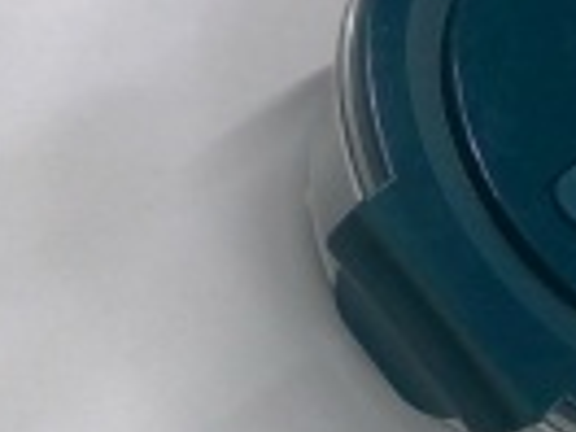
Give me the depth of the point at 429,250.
Looking through the camera, the point at 429,250 is about 17.4 cm away.
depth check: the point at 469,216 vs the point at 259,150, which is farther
Between the point at 469,216 and the point at 259,150, the one lying at greater depth is the point at 259,150.
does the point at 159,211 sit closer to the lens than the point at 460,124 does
no
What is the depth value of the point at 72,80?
The camera depth at the point at 72,80 is 24.1 cm.
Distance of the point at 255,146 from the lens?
The distance from the camera to the point at 255,146 is 25.4 cm.
